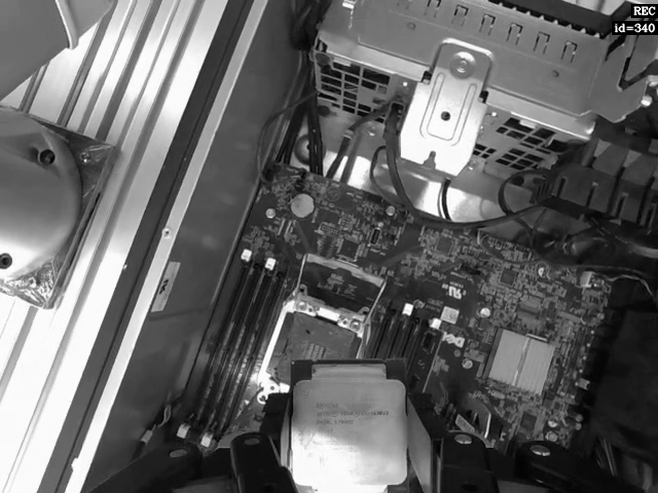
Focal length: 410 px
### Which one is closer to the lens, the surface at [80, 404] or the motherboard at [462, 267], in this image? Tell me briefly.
The closer one is the surface at [80, 404].

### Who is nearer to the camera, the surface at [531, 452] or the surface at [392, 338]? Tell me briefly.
It's the surface at [531, 452].

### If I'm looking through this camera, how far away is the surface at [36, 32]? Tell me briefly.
About 22cm.

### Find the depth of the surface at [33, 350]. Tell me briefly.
The depth is 36cm.

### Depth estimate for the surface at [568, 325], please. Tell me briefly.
Maybe 33cm.

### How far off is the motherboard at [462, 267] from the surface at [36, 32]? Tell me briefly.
It's about 32cm.

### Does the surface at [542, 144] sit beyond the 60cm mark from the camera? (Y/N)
N

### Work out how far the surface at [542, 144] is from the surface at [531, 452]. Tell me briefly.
That's roughly 25cm.

